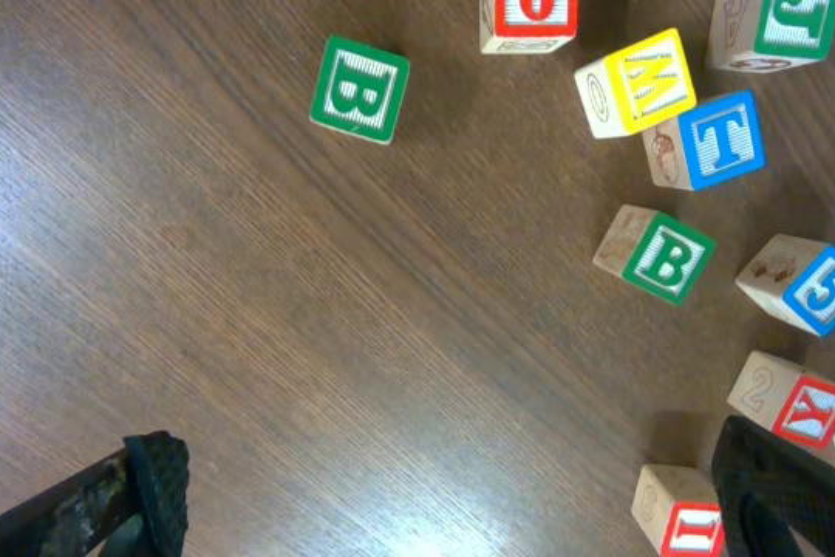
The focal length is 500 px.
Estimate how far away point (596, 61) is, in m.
0.191
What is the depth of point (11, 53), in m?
0.195
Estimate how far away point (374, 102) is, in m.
0.180
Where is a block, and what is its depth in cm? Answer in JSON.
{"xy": [364, 75], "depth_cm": 17.8}
